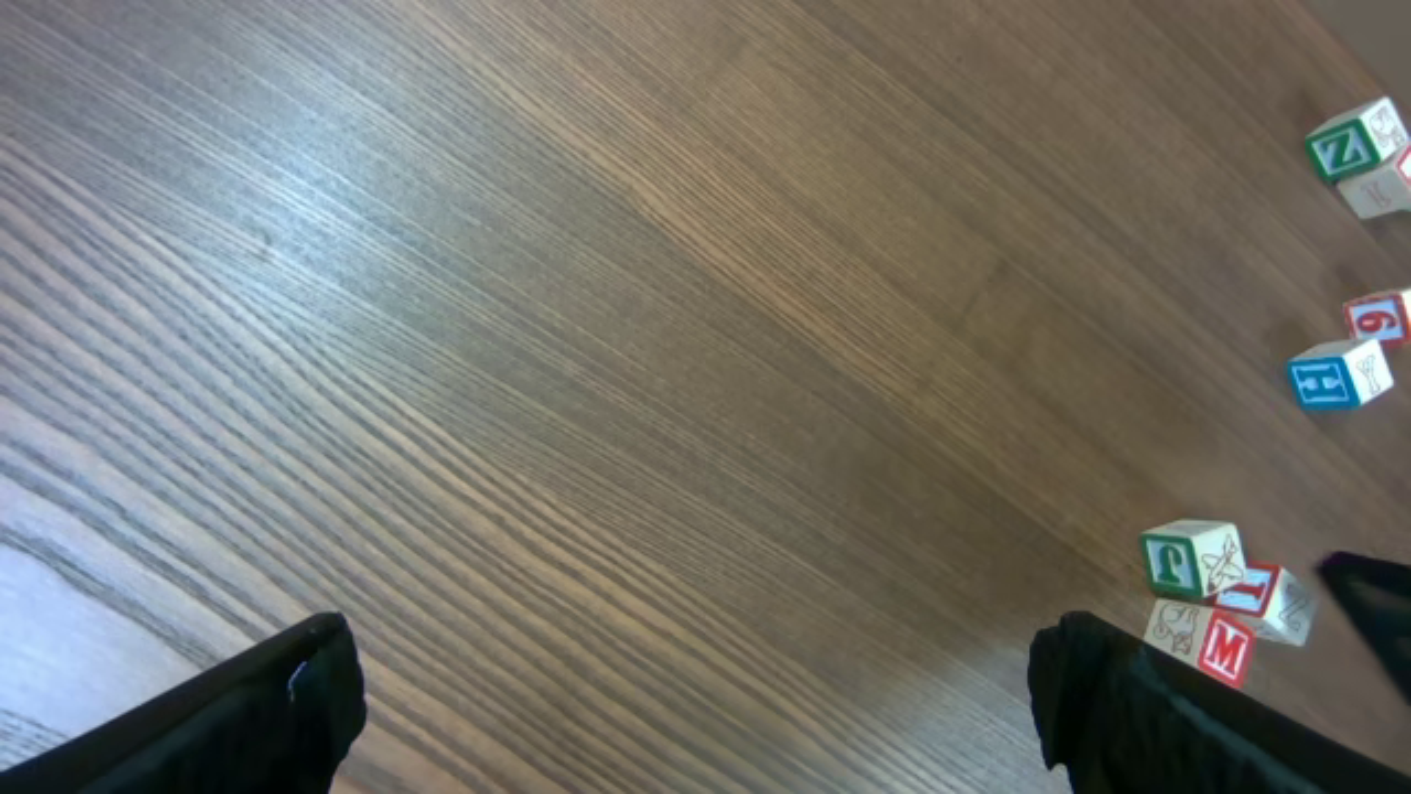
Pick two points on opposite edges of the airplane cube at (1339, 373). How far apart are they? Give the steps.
True size ≈ 3.7 cm
Opposite edges: (1329, 341), (1350, 406)
Apparent size = √((1350 − 1329)² + (406 − 341)²) = 68 px
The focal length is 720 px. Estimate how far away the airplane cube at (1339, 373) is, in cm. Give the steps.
Depth = focal length × true size ÷ apparent size = 720 × 3.7 ÷ 68 = 39.2 cm
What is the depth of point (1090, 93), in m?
0.387
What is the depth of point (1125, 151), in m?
0.390
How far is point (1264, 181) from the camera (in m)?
0.419
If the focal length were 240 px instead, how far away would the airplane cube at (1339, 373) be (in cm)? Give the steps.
Depth = focal length × true size ÷ apparent size = 240 × 3.7 ÷ 68 = 13.1 cm
